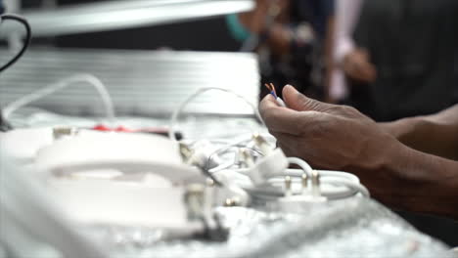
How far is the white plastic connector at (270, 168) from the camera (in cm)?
110.9
